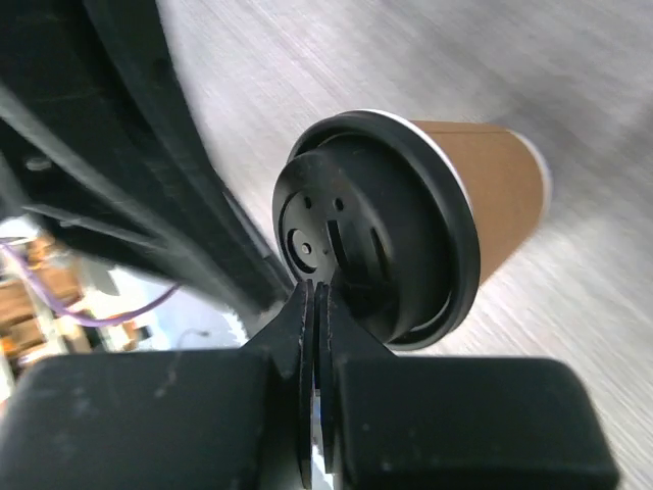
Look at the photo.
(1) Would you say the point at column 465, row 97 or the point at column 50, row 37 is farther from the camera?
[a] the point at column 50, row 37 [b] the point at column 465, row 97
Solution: [b]
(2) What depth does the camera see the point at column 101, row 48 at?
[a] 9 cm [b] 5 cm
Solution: [a]
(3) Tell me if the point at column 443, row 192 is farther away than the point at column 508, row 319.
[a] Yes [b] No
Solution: [b]
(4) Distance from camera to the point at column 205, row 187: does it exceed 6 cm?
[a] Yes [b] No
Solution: [a]
